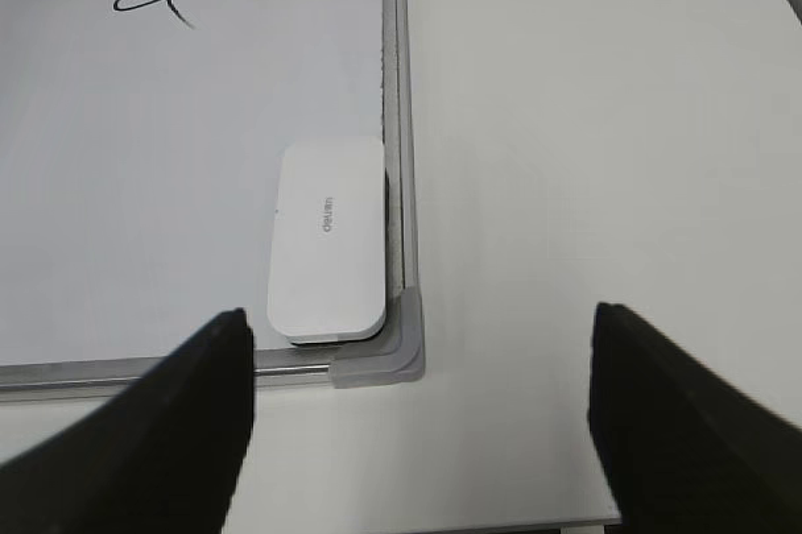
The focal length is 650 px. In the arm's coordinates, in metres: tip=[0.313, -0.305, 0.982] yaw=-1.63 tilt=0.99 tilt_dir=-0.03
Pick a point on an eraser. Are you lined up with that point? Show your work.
Eraser: pixel (327, 241)
Where the gripper would land if lowered vertically: (435, 517)
Error right in the picture ~ -0.055 m
Error up in the picture ~ 0.133 m
Picture right, in the arm's axes = (cos(yaw), sin(yaw)) = (cos(-1.63), sin(-1.63)) = (-0.059, -0.998)
Picture up, in the arm's axes = (-sin(yaw), cos(yaw)) = (0.998, -0.059)
Move = error right * picture right + error up * picture up = -0.055 * (-0.059, -0.998) + 0.133 * (0.998, -0.059) = (0.136, 0.047) m
New position = tip + move = (0.313, -0.305) + (0.136, 0.047) = (0.449, -0.258) m
Distance to move = sqrt(0.136**2 + 0.047**2) = 0.144 m
Lined up (within 0.02 m)? 0.144 >= 0.02, so no
